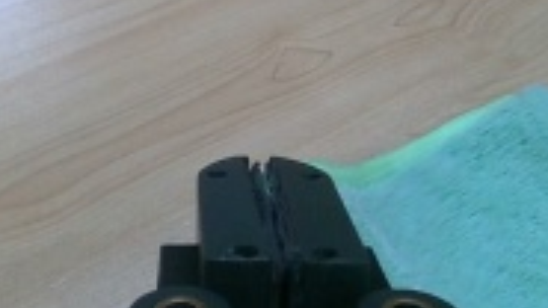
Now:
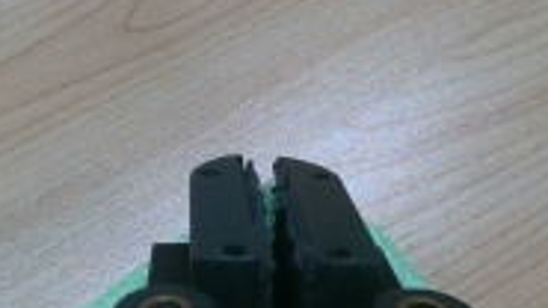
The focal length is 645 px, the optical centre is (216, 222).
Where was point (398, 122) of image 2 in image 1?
[437, 134]
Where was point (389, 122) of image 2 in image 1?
[432, 134]
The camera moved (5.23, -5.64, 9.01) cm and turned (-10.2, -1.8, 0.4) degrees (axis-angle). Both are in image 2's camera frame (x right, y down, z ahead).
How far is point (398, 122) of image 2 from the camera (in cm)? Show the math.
In image 1: (437, 134)
Lens distortion: small
Corrected for the turn = (437, 134) rotated by (10.2, 1.8, -0.4) degrees = (469, 9)
Disparity in y = 9 - 122 = -113 px
Pixels from centre = 9 - 222 = -213 px
Depth = (focal length × move down - pixels from centre × move ahead) / disparity = (645 × (-5.64) - (-213) × 9.01) / (-113) = (-3637.8 - (-1919.13)) / (-113) = -1718.67 / (-113) = 15.2 cm
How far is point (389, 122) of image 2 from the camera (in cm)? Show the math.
In image 1: (432, 134)
Lens distortion: small
Corrected for the turn = (432, 134) rotated by (10.2, 1.8, -0.4) degrees = (463, 9)
Disparity in y = 9 - 122 = -113 px
Pixels from centre = 9 - 222 = -213 px
Depth = (focal length × move down - pixels from centre × move ahead) / disparity = (645 × (-5.64) - (-213) × 9.01) / (-113) = (-3637.8 - (-1919.13)) / (-113) = -1718.67 / (-113) = 15.2 cm
